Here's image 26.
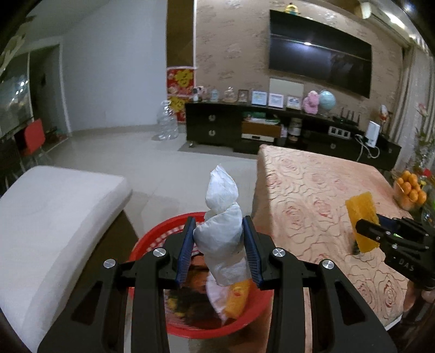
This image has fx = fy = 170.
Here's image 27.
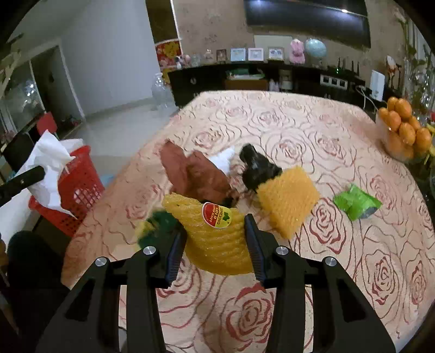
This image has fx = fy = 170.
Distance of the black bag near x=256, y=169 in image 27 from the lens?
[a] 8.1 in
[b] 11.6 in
a
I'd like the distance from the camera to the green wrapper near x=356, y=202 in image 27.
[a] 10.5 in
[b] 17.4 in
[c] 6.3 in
c
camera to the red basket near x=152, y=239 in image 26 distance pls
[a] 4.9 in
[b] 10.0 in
b
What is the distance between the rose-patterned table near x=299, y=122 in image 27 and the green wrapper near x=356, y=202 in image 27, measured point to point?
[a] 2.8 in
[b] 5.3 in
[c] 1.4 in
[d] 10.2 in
d
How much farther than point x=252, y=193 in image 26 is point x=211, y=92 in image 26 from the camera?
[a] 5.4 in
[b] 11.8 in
b
